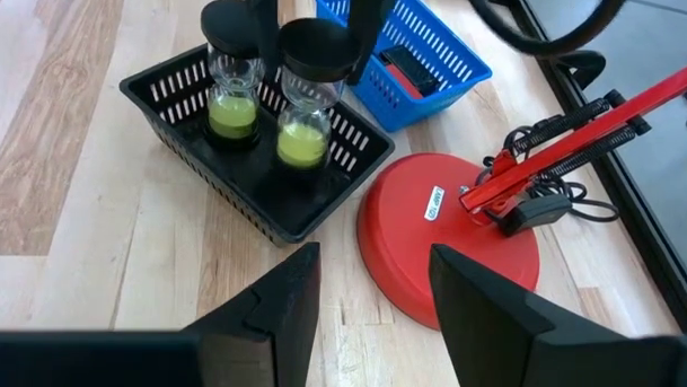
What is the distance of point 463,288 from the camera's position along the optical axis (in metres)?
0.082

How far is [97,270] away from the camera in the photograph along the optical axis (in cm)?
22.1

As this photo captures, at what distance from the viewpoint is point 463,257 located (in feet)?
0.307

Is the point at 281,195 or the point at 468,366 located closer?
the point at 468,366

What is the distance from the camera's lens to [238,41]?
0.699 ft

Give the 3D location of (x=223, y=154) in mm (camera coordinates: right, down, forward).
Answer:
(-93, -31, 286)

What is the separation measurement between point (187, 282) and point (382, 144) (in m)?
0.161

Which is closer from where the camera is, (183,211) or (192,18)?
(183,211)

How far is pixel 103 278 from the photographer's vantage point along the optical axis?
0.720 feet

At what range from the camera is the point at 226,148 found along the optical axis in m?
0.286

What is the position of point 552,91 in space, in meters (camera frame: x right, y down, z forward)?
(0.266, -0.130, 0.468)

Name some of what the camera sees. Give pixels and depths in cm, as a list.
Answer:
- blue tray [432,47]: 38.3 cm
- black tray [205,176]: 26.1 cm

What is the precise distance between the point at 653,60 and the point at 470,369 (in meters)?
3.702

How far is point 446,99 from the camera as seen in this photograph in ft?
1.114

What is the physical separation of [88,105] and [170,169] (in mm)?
85

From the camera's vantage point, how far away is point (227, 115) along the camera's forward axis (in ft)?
0.875

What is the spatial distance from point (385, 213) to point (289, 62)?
0.127 meters

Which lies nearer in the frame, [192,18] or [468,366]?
[468,366]
